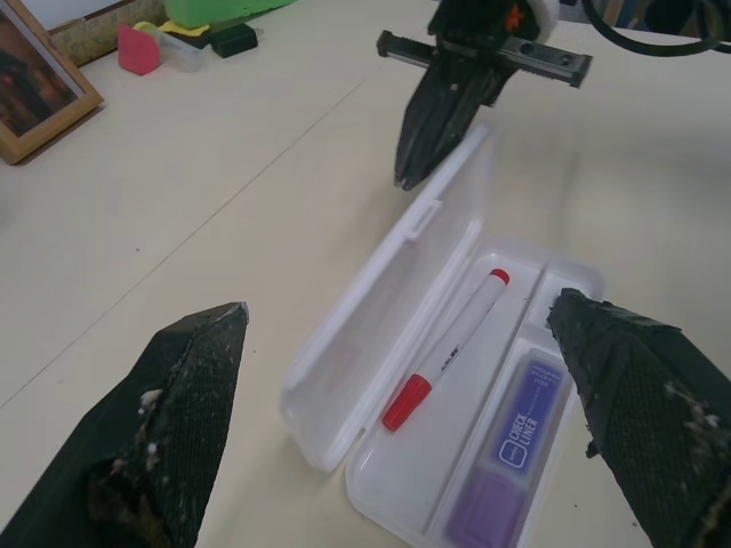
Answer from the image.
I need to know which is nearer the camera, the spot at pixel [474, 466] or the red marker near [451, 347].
The spot at pixel [474, 466].
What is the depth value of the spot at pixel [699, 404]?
59 millimetres.
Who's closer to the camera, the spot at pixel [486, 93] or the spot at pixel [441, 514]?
The spot at pixel [441, 514].
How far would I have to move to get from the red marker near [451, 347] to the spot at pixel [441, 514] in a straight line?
85 millimetres.
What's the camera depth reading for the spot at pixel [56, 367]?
291 millimetres.
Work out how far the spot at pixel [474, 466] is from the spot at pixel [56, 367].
266 millimetres.
